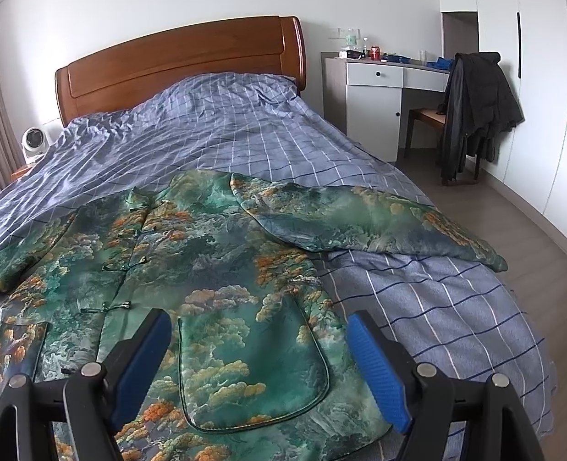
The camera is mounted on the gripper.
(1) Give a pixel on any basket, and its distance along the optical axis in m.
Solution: The camera can't see the basket from here.
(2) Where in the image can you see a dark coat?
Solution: column 479, row 100
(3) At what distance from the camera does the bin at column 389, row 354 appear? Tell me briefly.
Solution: No bin in view, so I can't say.
